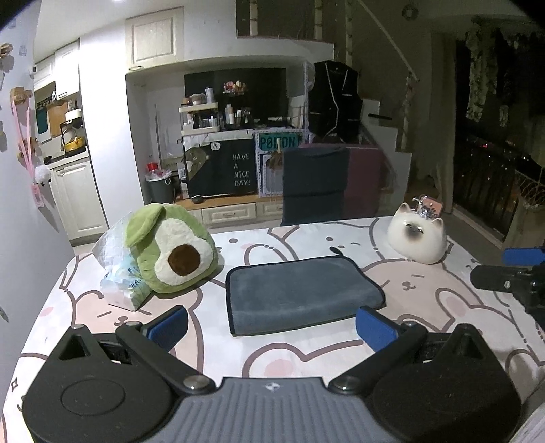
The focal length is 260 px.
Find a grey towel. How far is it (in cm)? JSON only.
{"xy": [300, 291], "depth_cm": 50.3}
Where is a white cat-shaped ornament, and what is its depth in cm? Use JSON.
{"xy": [417, 235], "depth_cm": 56.5}
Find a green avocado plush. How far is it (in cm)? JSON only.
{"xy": [170, 249], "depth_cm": 48.6}
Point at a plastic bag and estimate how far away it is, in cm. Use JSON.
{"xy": [119, 273], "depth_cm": 44.8}
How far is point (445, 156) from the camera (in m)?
2.372
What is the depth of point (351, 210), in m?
2.219
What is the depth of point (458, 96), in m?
1.974
